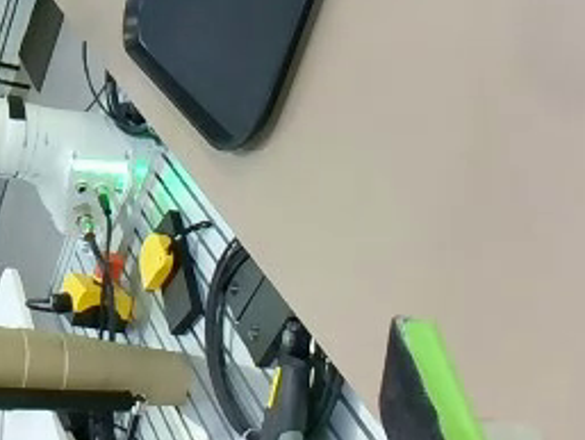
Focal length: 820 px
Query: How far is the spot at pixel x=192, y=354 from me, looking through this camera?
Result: Approx. 955 mm
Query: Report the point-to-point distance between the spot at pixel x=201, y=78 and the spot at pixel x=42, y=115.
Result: Approx. 467 mm
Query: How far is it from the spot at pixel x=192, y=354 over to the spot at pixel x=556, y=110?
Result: Approx. 647 mm
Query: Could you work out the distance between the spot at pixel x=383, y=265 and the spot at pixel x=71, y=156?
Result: Approx. 711 mm
